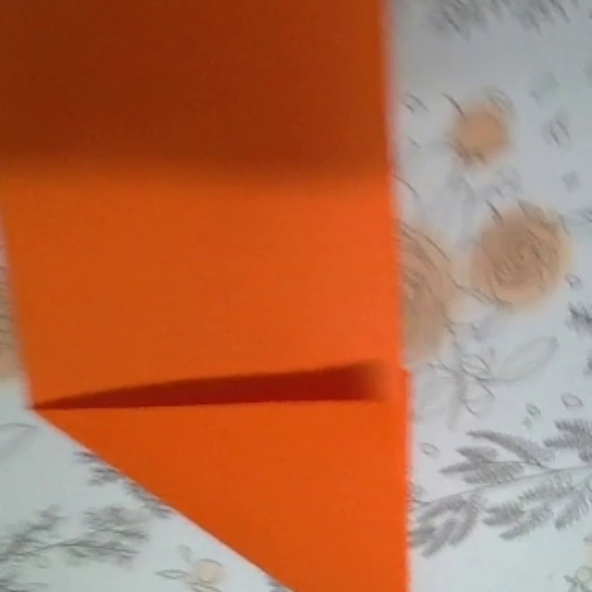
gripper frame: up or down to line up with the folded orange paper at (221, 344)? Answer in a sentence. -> It's down.
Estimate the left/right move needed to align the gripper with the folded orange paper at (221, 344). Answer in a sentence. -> That's 1.8 cm to the left.
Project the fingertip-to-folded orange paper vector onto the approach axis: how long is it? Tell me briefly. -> Close to 9.4 cm.
